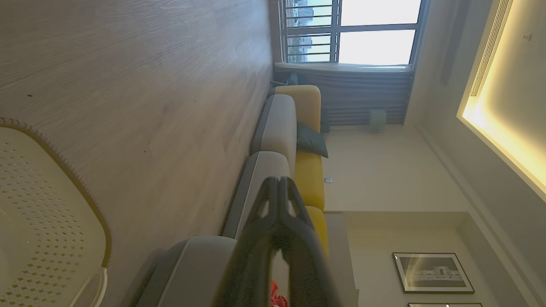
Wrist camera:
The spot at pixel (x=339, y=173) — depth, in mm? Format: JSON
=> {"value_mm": 3341}
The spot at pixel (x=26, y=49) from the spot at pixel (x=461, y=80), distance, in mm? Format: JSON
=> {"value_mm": 4431}
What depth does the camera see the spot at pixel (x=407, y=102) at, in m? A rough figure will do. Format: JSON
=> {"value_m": 4.24}
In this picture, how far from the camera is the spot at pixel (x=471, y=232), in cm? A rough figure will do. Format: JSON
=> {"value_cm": 279}
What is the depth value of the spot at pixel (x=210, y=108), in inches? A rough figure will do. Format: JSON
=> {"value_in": 53}
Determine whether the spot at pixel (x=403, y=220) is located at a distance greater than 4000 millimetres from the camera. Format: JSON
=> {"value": false}
